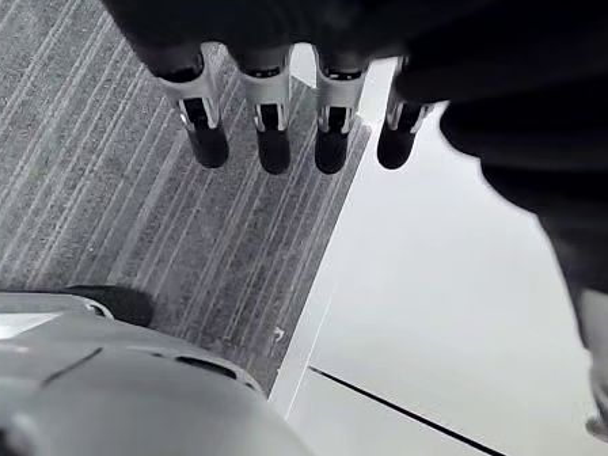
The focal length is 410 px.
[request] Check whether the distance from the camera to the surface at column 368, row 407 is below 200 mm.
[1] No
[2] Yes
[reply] 1
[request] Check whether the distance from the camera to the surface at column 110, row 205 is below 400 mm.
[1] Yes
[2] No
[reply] 2
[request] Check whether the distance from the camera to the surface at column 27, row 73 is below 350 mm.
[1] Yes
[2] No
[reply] 2
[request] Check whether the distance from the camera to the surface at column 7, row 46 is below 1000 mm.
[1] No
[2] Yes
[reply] 2
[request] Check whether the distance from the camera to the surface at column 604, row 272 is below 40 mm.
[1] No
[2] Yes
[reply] 1
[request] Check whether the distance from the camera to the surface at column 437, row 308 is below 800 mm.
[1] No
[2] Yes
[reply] 2
